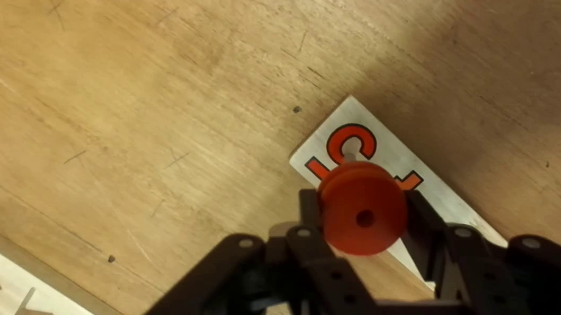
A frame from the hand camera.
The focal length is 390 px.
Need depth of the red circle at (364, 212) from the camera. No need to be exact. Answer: The distance from the camera to the red circle at (364, 212) is 15 cm.
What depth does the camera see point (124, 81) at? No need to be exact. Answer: The camera's distance to point (124, 81) comes out to 24 cm.
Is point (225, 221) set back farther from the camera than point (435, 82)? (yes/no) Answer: Yes
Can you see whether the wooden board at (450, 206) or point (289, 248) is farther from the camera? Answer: Between the wooden board at (450, 206) and point (289, 248), the one lying at greater depth is the wooden board at (450, 206).
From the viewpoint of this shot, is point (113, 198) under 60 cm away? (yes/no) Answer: Yes
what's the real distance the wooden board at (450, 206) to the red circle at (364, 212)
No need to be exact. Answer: The red circle at (364, 212) lies at a distance from the wooden board at (450, 206) of about 11 cm.
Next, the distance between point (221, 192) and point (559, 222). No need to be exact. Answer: The real-world distance between point (221, 192) and point (559, 222) is approximately 21 cm.
